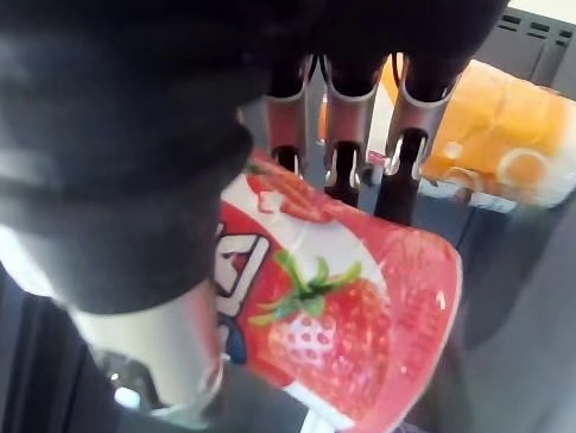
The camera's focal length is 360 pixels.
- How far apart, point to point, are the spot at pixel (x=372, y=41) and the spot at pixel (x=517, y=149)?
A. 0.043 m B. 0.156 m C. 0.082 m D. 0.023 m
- B
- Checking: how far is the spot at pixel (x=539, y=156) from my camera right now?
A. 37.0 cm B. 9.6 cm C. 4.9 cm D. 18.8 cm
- D
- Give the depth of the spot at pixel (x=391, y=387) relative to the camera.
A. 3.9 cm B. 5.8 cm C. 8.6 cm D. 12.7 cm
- C
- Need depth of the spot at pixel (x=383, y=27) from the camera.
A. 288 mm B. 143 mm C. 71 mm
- C
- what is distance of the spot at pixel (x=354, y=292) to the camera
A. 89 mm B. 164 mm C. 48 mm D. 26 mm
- A
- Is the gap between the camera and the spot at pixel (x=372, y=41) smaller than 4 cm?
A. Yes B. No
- B
